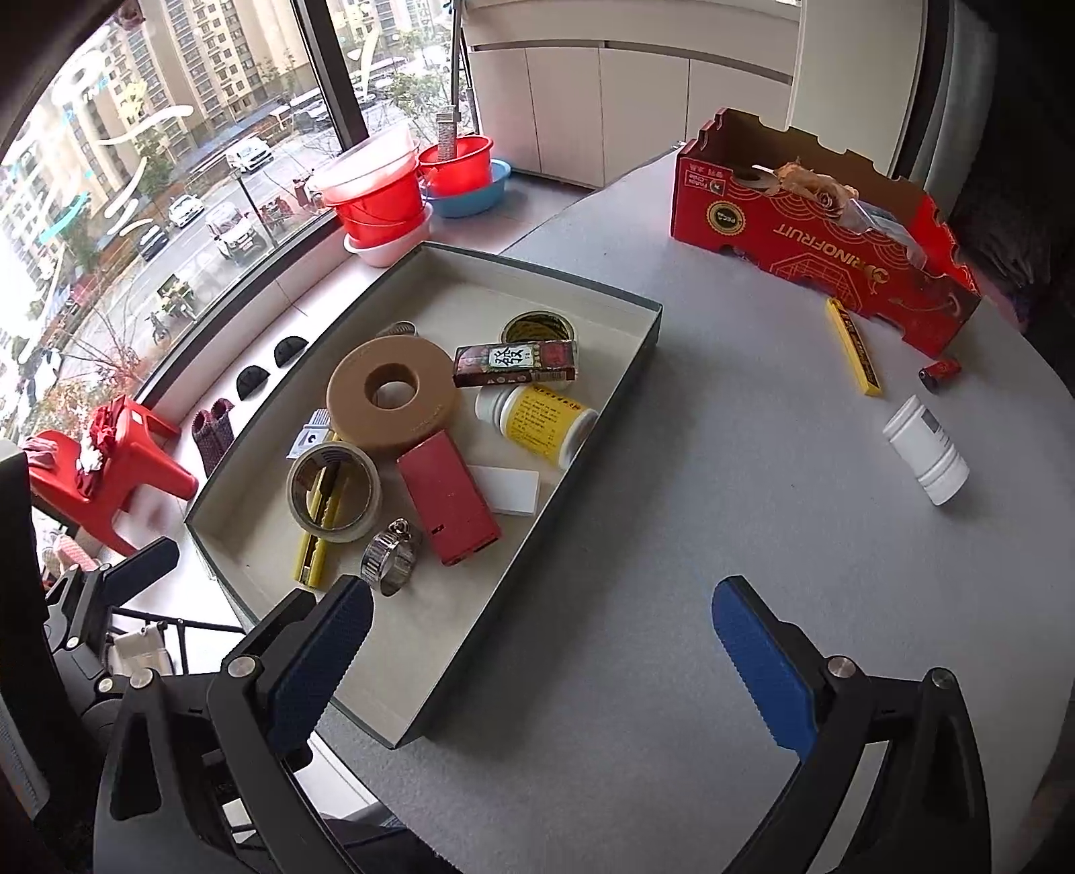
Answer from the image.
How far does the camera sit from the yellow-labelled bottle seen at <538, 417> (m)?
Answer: 0.203 m
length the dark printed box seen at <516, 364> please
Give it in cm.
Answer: 6.4 cm
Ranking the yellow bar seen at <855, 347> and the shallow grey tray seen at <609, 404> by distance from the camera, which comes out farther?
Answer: The yellow bar
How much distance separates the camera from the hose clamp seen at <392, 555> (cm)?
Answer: 18.4 cm
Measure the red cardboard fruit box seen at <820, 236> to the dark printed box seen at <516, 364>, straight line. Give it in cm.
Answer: 26.8 cm
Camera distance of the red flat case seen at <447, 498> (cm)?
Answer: 20.3 cm
